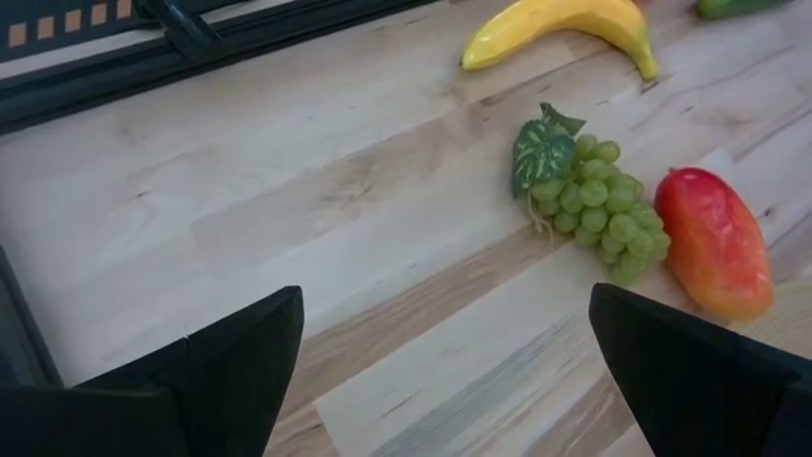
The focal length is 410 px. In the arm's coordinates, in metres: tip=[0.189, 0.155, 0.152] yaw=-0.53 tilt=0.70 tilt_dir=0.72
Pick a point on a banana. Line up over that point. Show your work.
Banana: pixel (610, 19)
Spot straight below the gripper: (360, 340)
Offset right in the picture ~ 0.203 m
Offset up in the picture ~ 0.271 m
Picture right, in the arm's axes = (cos(yaw), sin(yaw)) = (cos(-0.53), sin(-0.53)) = (0.863, -0.506)
Picture up, in the arm's axes = (-sin(yaw), cos(yaw)) = (0.506, 0.863)
Move = offset right * picture right + offset up * picture up = 0.203 * (0.863, -0.506) + 0.271 * (0.506, 0.863) = (0.312, 0.131) m
Target = tip + move = (0.189, 0.155) + (0.312, 0.131) = (0.501, 0.286) m
Distance to move = sqrt(0.312**2 + 0.131**2) = 0.338 m
Lined up to begin with (within 0.02 m)? 0.338 >= 0.02, so no
